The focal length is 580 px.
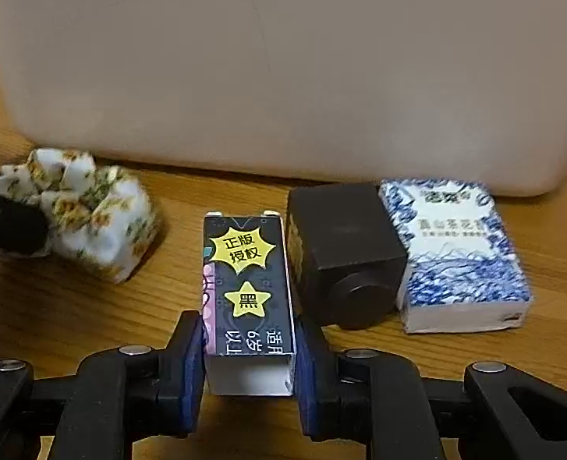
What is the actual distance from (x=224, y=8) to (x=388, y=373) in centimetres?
14.4

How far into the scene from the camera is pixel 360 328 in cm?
20.2

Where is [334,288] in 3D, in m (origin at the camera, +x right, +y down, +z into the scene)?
(0.016, 0.019, 0.188)

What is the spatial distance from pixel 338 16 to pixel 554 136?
0.106m

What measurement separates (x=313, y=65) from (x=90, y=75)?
8.9 cm

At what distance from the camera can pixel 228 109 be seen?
0.736 ft

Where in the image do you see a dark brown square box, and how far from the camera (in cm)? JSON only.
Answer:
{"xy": [344, 263], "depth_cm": 18.4}

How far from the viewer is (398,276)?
0.191 meters

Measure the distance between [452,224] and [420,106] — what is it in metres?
0.047

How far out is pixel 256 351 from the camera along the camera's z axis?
0.131 metres

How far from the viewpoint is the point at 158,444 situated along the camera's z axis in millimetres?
168

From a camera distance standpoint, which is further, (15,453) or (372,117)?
(372,117)

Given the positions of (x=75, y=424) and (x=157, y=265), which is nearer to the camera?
(x=75, y=424)

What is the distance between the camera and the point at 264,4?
7.40 inches

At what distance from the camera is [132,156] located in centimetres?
25.1

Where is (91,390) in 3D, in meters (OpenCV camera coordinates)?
(-0.028, 0.024, 0.082)

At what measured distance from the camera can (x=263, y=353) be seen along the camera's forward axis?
0.131 metres

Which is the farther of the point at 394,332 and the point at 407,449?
the point at 394,332
